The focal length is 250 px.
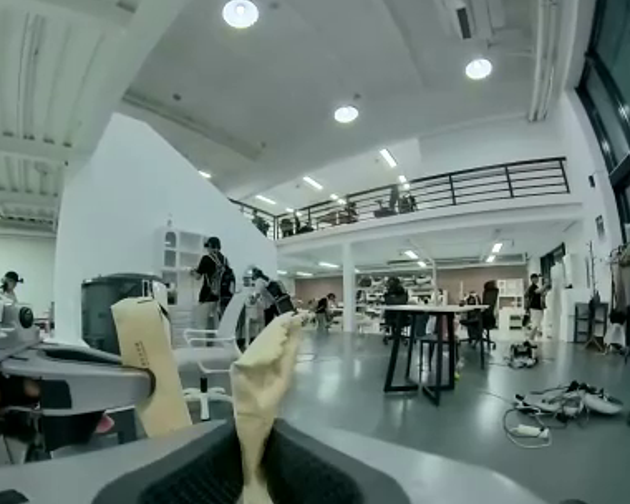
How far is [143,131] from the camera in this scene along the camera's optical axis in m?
3.162

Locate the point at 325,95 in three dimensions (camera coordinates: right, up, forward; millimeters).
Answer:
(385, 3816, 5904)

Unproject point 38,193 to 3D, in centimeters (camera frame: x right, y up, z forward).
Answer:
(-425.5, 119.9, 254.5)

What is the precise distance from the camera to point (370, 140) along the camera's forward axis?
24.074ft

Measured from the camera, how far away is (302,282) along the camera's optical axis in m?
8.824

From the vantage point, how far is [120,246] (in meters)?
2.577

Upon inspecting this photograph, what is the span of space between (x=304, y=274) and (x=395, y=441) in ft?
25.542

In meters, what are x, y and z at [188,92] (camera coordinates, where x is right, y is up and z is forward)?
(-2.758, 3.930, 5.099)

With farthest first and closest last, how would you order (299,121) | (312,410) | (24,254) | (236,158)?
(236,158) → (299,121) → (24,254) → (312,410)

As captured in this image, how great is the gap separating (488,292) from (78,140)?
20.448 feet

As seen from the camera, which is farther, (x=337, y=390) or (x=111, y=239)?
(x=111, y=239)

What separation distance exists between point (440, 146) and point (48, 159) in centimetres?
770.1

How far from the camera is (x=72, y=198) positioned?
5.835 feet

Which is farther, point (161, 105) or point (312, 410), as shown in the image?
point (161, 105)

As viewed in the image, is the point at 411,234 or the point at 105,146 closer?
the point at 105,146

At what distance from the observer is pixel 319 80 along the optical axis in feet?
17.897

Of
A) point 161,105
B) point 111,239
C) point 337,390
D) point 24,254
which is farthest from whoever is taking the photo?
point 161,105

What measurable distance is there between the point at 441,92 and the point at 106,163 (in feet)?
22.865

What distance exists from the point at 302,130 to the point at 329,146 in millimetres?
1032

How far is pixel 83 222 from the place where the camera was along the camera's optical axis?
1835 millimetres

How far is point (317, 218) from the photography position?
24.535ft

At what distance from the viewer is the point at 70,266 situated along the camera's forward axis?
66.06 inches

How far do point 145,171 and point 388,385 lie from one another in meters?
4.048
